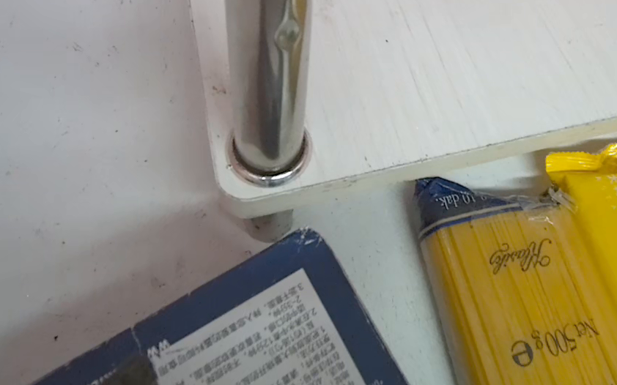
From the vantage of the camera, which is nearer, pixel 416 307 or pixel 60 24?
pixel 416 307

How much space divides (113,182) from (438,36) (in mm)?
169

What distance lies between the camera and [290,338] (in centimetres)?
16.1

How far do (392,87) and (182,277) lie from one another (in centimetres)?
12.2

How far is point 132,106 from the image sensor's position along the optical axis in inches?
10.73

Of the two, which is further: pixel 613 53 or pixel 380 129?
pixel 613 53

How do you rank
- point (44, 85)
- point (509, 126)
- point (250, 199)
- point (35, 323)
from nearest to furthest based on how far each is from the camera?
1. point (250, 199)
2. point (509, 126)
3. point (35, 323)
4. point (44, 85)

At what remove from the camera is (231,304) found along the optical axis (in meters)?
0.16

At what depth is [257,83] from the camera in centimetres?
14.8

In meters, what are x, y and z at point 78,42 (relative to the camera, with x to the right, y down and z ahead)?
(-0.123, -0.079, 0.287)

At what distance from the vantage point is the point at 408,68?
21.7 centimetres

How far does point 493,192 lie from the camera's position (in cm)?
26.1

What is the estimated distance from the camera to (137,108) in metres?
0.27

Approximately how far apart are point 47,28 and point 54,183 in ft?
0.30

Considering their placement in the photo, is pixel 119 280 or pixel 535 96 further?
pixel 119 280

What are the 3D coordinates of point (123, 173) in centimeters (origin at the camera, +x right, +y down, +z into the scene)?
(-8.6, -1.1, 25.7)

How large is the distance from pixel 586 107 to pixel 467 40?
66 mm

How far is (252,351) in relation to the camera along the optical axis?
0.520 feet

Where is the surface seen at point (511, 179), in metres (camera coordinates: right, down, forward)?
(0.115, -0.007, 0.265)

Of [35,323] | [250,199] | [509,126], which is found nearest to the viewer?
[250,199]

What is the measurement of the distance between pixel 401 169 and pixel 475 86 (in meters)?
0.06

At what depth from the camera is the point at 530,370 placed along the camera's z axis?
0.688 feet

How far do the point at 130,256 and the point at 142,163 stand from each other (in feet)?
0.14
